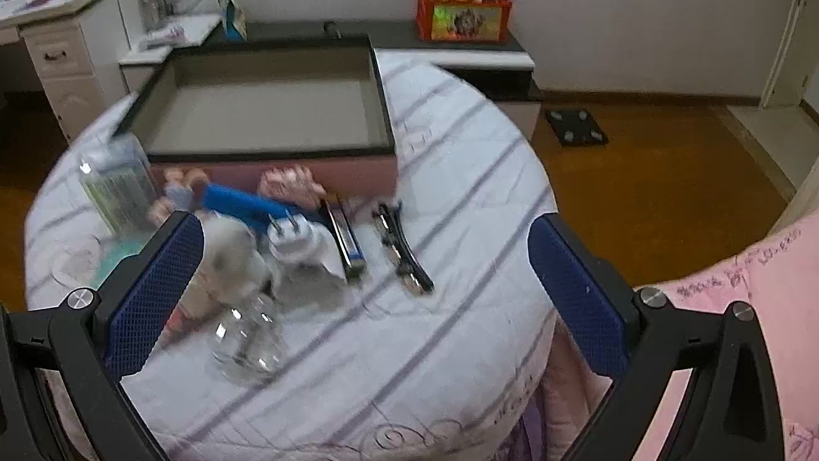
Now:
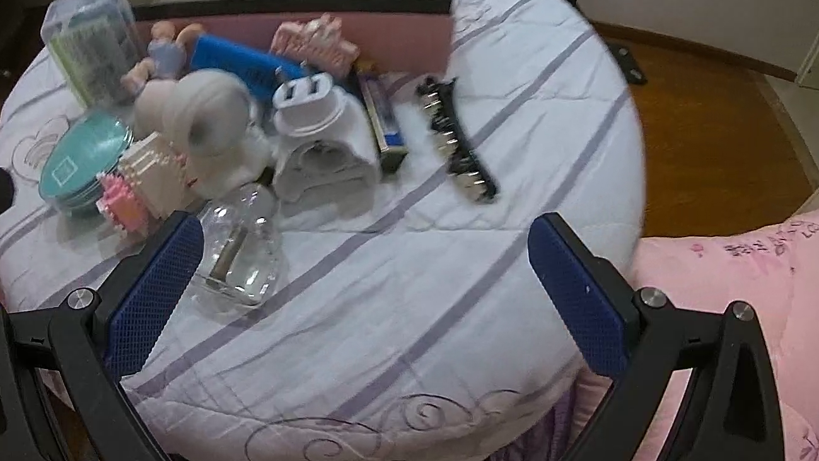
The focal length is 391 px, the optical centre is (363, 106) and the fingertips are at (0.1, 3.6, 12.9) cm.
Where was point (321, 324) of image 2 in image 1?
[315, 383]
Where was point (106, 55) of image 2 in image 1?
[131, 195]
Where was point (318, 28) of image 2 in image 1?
[294, 178]
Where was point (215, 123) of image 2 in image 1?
[230, 256]
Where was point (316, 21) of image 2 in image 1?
[292, 171]
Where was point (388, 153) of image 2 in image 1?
[352, 267]
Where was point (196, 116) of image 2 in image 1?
[217, 251]
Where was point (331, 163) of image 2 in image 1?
[312, 274]
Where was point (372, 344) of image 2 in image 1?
[350, 394]
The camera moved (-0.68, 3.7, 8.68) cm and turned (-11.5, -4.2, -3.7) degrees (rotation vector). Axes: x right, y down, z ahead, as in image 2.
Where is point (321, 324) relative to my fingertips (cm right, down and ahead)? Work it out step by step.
Same point in image 1: (315, 383)
Lens distortion: too large to triangulate
Depth by eye ≈ 15.2 cm
Right of the camera ≈ -1.9 cm
Down from the camera ≈ 9.6 cm
Offset = (right, down, depth) − fingertips = (-1.9, 9.6, 15.2) − (0.1, 3.6, 12.9) = (-2.0, 6.0, 2.3) cm
Between the fingers? no
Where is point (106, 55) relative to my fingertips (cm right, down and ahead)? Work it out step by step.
Same point in image 1: (131, 195)
Lens distortion: significant, but it mostly cancels in the depth
Without the rotation = (131, 195) rotated by (11.5, 4.2, 3.7) degrees = (170, 100)
Shift in x = 170 − 106 = 64 px
Pixels from centre = 170 − 363 = -193 px
Depth = (focal length × move right − pixels from centre × move ahead) ÷ shift = (391 × (-0.68) − (-193) × 8.68) ÷ 64 = (-265.88 − (-1675.24)) ÷ 64 = 1409.36 ÷ 64 = 22.0 cm
Right of the camera ≈ -17.3 cm
Down from the camera ≈ -3.5 cm
Offset = (right, down, depth) − fingertips = (-17.3, -3.5, 22.0) − (0.1, 3.6, 12.9) = (-17.4, -7.1, 9.1) cm
Between the fingers? no
